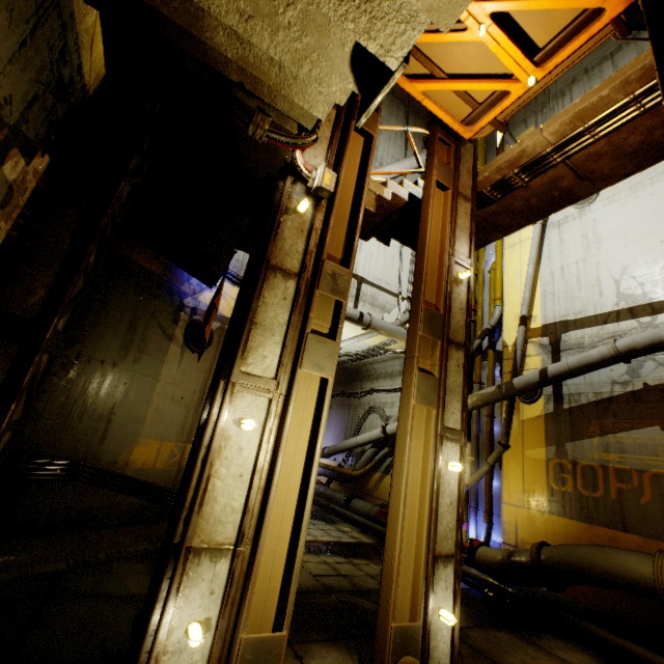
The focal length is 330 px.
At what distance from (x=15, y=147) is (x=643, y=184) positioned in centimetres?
1348

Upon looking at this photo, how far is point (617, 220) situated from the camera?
31.9 feet

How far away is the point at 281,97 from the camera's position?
288 centimetres

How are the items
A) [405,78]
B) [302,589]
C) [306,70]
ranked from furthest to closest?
1. [302,589]
2. [405,78]
3. [306,70]

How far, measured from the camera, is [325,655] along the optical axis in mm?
4375

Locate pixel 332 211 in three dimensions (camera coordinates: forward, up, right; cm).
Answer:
(458, 167, 1)

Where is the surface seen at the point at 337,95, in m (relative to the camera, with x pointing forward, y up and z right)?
(2.30, 1.64, 0.04)

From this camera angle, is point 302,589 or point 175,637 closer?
point 175,637

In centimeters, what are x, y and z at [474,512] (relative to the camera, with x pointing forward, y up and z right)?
(1077, -584, 463)

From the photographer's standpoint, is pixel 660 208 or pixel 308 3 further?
pixel 660 208

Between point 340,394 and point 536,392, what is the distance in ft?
38.7

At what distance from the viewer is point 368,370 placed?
18375mm

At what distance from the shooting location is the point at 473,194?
254 inches

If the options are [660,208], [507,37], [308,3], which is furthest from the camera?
[660,208]

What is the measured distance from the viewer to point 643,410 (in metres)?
7.88

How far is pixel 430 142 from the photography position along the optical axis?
6.34 m

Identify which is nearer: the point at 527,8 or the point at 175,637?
the point at 175,637

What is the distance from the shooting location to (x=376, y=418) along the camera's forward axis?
16.6 metres

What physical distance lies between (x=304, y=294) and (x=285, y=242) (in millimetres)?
699

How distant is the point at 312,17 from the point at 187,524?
381cm

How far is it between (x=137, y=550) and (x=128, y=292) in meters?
5.08

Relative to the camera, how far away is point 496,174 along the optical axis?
6609 mm

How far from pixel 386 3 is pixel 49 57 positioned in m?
2.71
